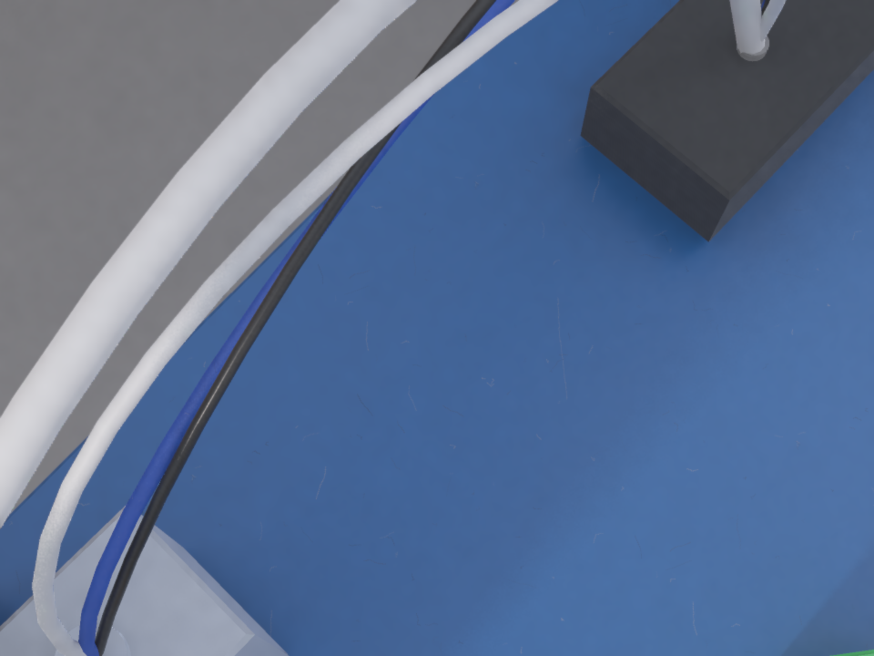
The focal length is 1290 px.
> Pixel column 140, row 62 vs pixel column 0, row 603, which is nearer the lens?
pixel column 0, row 603
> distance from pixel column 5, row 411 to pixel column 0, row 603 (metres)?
0.307
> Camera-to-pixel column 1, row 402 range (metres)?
1.426
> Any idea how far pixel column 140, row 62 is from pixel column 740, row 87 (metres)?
1.133
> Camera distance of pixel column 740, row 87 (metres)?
0.562
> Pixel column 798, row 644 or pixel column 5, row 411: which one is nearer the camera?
pixel column 5, row 411
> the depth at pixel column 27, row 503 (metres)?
0.558
